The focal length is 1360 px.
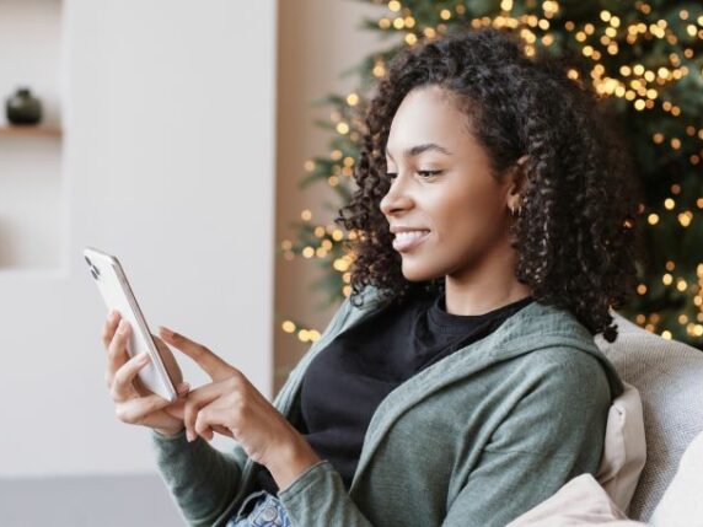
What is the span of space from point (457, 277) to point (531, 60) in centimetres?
26

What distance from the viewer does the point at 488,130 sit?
4.97ft

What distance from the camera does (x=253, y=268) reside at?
146 inches

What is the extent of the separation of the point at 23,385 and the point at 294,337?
0.79 metres

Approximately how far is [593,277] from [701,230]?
1535 millimetres

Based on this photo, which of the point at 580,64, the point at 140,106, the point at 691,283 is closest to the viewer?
the point at 580,64

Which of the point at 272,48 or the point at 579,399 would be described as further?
the point at 272,48

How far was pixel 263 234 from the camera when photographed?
3.70 meters

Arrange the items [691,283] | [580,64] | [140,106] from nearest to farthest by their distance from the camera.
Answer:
1. [580,64]
2. [691,283]
3. [140,106]

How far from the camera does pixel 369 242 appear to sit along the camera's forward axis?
177 centimetres

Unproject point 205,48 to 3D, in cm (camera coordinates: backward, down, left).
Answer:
(-362, -57, 39)

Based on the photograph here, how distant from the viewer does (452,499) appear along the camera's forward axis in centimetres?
145

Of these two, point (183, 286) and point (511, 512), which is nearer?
point (511, 512)

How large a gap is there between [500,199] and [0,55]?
2610 millimetres

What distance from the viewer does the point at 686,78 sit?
288 cm

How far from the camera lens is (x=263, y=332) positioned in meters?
3.73

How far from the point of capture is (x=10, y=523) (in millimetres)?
3295

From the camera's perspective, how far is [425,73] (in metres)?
1.61

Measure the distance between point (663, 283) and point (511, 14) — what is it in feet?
2.18

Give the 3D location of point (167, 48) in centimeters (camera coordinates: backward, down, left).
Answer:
(-360, -57, 49)

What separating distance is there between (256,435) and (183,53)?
2320mm

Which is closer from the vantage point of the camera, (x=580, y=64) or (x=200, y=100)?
(x=580, y=64)

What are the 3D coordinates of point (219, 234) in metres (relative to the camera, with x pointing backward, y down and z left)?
(-3.68, -0.08, 0.36)
